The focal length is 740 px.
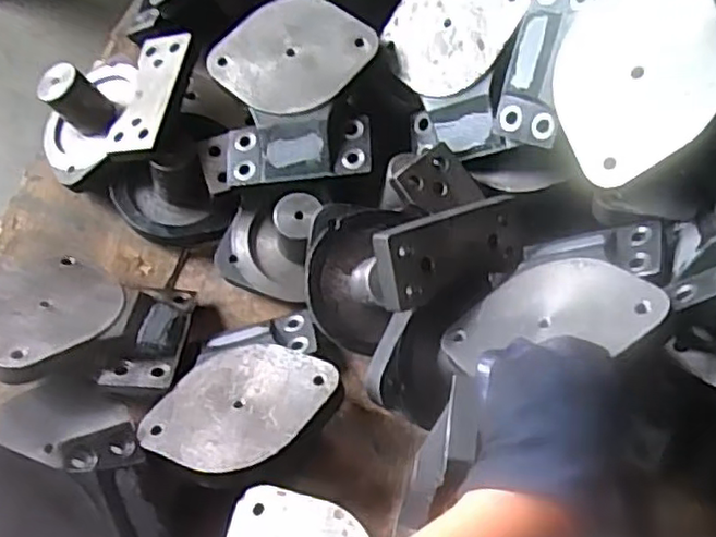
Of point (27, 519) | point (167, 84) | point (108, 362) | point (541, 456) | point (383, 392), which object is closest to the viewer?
point (541, 456)

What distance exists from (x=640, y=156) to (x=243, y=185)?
364 mm

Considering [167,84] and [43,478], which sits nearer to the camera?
[43,478]

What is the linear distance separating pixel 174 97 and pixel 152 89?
2.7cm

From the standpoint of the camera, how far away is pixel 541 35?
0.607 metres

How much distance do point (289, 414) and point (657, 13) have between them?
41.6 centimetres

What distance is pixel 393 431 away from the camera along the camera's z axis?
2.196ft

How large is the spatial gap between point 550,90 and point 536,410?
0.958 feet

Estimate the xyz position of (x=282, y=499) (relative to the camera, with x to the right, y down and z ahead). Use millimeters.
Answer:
(-57, 175, 561)

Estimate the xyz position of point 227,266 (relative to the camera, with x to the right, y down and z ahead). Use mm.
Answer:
(-131, -2, 744)

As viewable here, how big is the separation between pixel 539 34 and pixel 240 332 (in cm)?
38.0

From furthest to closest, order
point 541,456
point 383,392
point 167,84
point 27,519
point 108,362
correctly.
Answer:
point 167,84, point 108,362, point 383,392, point 27,519, point 541,456

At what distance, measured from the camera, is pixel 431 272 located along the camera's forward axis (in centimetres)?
58.3

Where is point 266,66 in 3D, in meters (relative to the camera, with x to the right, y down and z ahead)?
(-0.090, -0.197, 0.724)

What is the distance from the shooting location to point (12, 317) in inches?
25.58

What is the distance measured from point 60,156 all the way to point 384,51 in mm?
355

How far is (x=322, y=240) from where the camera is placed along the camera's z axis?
0.674 metres

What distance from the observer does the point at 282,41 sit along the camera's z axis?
73.3cm

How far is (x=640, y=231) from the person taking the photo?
593 millimetres

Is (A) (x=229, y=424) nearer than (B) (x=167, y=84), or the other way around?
(A) (x=229, y=424)

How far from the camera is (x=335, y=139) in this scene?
70.8 cm

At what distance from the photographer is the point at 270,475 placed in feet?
2.120

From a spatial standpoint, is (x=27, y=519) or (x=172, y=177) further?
(x=172, y=177)
